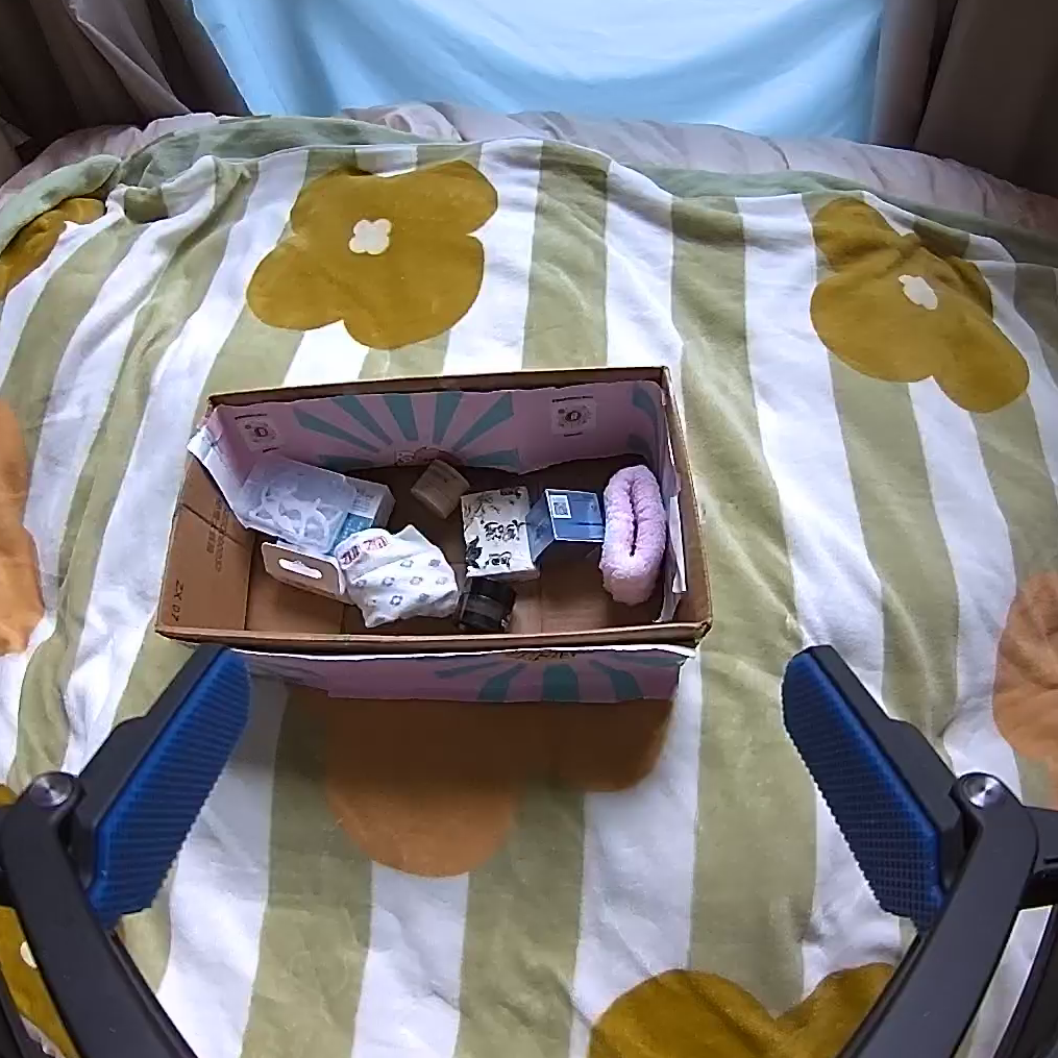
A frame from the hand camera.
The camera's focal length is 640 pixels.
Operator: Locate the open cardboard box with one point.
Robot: (448, 661)
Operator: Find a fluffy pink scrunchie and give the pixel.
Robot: (636, 534)
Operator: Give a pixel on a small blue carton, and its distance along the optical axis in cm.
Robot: (568, 525), 40.1cm
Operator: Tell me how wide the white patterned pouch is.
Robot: 7.4cm
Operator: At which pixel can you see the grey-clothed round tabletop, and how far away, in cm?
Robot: no grey-clothed round tabletop in view
